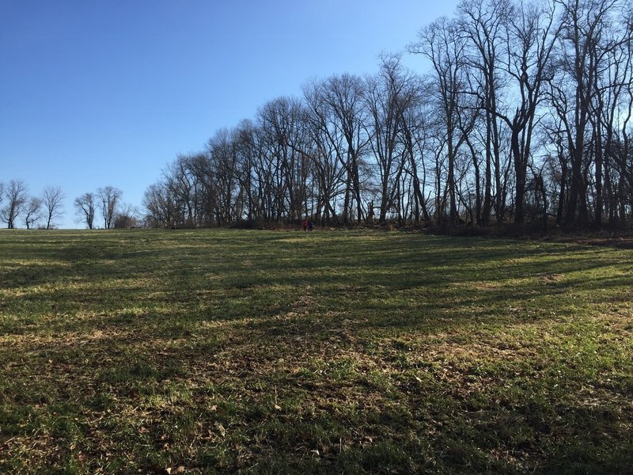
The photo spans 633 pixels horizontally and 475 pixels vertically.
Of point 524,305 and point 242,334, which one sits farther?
point 524,305

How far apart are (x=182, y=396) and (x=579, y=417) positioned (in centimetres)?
411

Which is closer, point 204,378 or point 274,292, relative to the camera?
point 204,378

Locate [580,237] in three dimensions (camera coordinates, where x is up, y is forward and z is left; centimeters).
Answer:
(-2, 2589, -1609)

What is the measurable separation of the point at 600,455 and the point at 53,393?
538 centimetres

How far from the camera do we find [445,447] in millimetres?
3670

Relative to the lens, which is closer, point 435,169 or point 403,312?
point 403,312

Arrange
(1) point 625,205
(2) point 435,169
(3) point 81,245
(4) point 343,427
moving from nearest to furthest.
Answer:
(4) point 343,427 < (3) point 81,245 < (1) point 625,205 < (2) point 435,169

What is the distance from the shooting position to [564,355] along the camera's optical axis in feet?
20.2

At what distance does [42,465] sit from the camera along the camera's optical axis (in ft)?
10.9

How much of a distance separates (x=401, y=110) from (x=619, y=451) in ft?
163

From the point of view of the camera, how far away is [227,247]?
74.2ft

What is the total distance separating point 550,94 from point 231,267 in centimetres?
3155

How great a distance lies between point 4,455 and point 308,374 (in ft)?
10.2

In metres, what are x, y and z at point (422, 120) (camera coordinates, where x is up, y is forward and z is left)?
(13.87, 50.47, -12.55)

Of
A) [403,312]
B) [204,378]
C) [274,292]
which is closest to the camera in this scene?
[204,378]

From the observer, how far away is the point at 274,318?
326 inches

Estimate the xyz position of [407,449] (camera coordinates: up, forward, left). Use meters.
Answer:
(-1.82, 3.66, -0.78)

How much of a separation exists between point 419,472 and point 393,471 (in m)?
0.21

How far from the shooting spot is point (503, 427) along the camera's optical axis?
13.2ft

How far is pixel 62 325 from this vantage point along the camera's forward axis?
7.43 m

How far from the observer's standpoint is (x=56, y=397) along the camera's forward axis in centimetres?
455

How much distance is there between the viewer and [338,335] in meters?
7.15
